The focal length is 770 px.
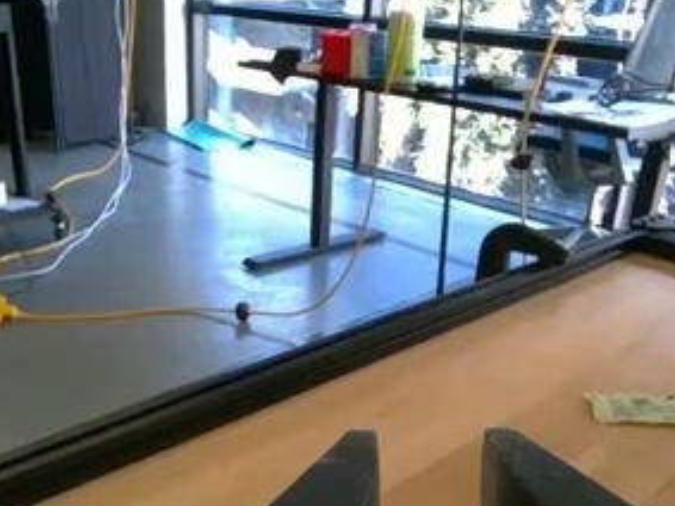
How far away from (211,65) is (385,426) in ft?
16.035

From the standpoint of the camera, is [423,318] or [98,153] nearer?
[423,318]

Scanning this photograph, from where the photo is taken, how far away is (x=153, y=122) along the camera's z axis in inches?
201.61

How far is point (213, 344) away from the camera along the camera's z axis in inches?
93.37

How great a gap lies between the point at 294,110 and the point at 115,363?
270.7 cm

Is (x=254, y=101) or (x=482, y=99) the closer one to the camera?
(x=482, y=99)

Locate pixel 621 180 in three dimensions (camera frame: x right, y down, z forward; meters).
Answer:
(0.765, -0.193, 2.101)

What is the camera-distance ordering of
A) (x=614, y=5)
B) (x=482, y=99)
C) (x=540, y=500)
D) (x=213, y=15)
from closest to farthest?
(x=540, y=500) → (x=482, y=99) → (x=614, y=5) → (x=213, y=15)

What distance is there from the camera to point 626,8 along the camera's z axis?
326.0 centimetres

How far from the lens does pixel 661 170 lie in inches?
87.23

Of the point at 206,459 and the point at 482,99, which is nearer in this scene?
the point at 206,459

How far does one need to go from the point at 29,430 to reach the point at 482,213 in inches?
92.16

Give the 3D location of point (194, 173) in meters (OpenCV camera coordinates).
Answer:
(-0.792, -0.434, 4.332)

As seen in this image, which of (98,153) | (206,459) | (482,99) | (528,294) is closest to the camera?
(206,459)

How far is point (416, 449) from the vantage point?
0.417 m

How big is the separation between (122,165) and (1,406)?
102.22 inches

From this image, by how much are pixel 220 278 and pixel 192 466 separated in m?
2.556

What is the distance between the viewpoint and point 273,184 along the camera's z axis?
419.5 centimetres

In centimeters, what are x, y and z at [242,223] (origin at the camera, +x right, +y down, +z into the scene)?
(-43.7, -13.0, 357.0)

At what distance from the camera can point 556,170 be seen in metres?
2.324

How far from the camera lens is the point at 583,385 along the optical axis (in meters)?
0.504

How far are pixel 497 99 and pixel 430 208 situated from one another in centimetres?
164.5

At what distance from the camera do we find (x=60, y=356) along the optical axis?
7.342 ft
